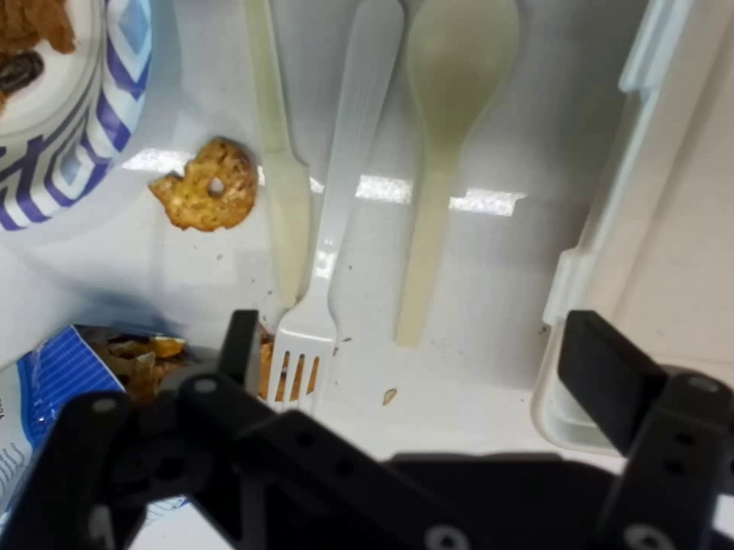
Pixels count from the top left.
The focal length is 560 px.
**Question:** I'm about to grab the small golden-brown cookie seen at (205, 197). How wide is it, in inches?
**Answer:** roughly 1.6 in

